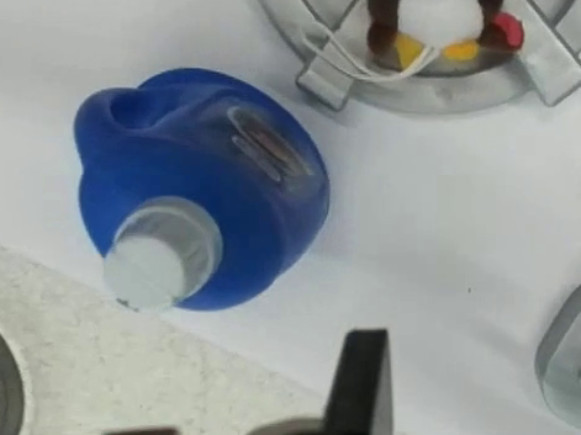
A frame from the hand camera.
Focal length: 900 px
### Give me the range from the camera to the spot at x=518, y=154.
A) 19.9 cm
B) 12.3 cm
C) 32.3 cm
C

### what is distance between the spot at x=529, y=314 and the spot at x=338, y=64
A) 12.1 cm
B) 6.9 cm
A

### Is the spot at x=101, y=403 or is the spot at x=338, y=64 the farther one from the camera?
A) the spot at x=101, y=403
B) the spot at x=338, y=64
A

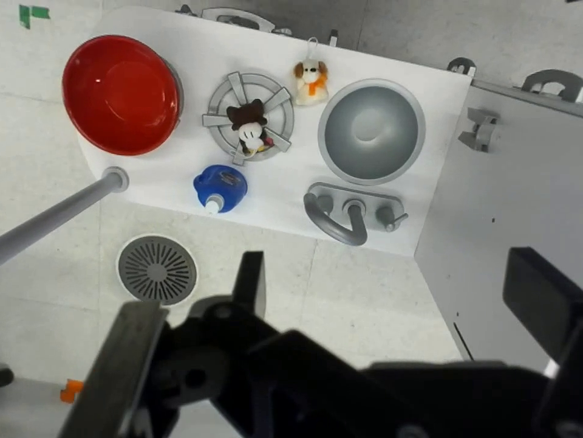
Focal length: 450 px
### Give me the range from the camera to the spot at x=387, y=106.
A) 137.3 cm
B) 279.4 cm
C) 67.5 cm
C

### what is distance between the spot at x=138, y=225 and the spot at x=30, y=92
A) 435.4 cm
B) 43.0 cm
C) 201.2 cm
D) 93.0 cm
B

